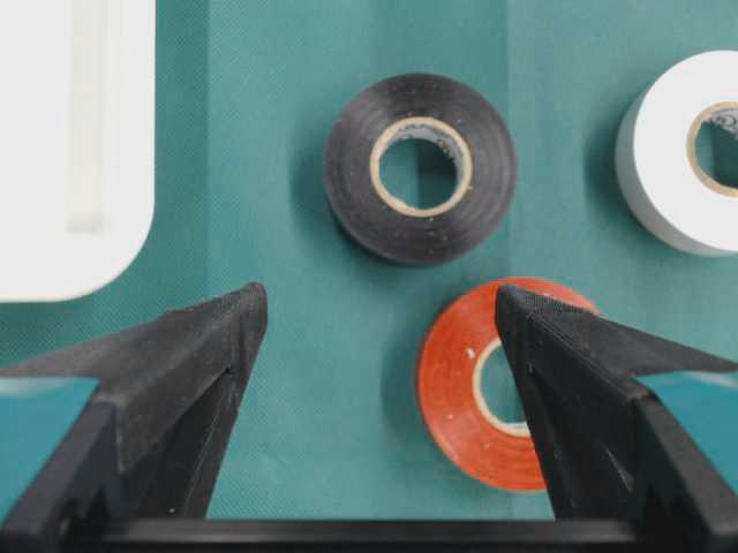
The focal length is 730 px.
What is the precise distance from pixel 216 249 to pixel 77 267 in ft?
0.17

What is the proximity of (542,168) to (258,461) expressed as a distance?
0.505ft

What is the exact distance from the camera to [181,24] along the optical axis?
0.28 m

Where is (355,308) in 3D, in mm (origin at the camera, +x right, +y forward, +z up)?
(0, 274, -14)

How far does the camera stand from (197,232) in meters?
0.27

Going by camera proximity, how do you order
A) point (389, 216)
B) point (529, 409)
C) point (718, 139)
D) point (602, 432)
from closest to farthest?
point (602, 432)
point (529, 409)
point (389, 216)
point (718, 139)

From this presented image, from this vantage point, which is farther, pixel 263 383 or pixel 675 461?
pixel 263 383

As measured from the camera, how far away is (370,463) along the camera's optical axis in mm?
268

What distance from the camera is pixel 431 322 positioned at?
0.902 ft

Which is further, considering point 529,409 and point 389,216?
point 389,216

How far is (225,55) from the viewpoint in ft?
0.92

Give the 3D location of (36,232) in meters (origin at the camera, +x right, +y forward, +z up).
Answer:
(-0.117, 0.267, 0.015)

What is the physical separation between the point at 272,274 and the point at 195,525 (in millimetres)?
198

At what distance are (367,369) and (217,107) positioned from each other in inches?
4.47

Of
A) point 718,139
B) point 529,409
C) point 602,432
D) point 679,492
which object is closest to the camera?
point 679,492

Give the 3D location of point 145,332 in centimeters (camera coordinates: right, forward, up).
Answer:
(-3.6, 12.5, -1.0)

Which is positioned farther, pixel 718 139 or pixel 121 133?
pixel 718 139

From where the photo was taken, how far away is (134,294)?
0.27 meters

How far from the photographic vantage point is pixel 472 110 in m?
0.26

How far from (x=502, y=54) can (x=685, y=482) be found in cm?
23.5

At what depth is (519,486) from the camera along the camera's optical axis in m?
0.25

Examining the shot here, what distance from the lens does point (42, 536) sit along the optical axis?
7.8 centimetres

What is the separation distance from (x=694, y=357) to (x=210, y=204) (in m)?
0.20
